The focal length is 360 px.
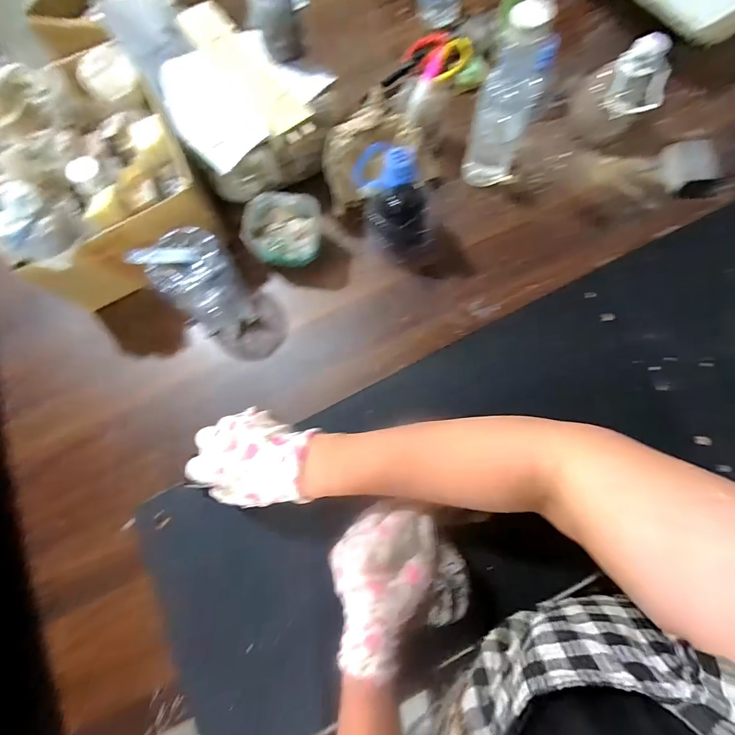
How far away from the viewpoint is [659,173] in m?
0.535

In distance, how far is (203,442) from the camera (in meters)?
0.348

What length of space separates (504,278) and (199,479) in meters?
0.454

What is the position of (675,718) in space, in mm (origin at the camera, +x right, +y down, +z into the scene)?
(129, 147, 151)

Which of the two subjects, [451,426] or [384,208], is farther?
[384,208]

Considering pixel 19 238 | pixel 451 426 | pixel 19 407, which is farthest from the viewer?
pixel 19 407

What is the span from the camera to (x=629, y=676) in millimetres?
175

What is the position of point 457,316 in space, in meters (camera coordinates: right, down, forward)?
(0.129, -0.073, 0.516)

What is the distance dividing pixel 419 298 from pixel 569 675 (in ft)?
1.406

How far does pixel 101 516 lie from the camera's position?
0.487m

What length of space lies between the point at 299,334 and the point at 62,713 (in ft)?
1.658

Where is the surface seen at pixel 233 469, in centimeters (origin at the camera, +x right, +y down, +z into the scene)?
(-11.9, 9.1, 32.0)

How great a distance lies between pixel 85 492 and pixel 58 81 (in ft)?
1.833

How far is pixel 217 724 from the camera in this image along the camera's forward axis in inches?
13.76

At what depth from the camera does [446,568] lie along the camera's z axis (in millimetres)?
312

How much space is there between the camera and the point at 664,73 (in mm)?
469

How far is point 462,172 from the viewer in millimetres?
569

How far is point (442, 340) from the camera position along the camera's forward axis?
1.703ft

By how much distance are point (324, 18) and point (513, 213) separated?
565 mm

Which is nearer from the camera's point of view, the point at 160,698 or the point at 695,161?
the point at 160,698

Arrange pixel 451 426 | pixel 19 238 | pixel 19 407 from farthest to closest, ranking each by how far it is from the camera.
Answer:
pixel 19 407
pixel 19 238
pixel 451 426

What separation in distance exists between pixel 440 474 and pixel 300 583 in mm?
211

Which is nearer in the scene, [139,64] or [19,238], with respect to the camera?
[19,238]
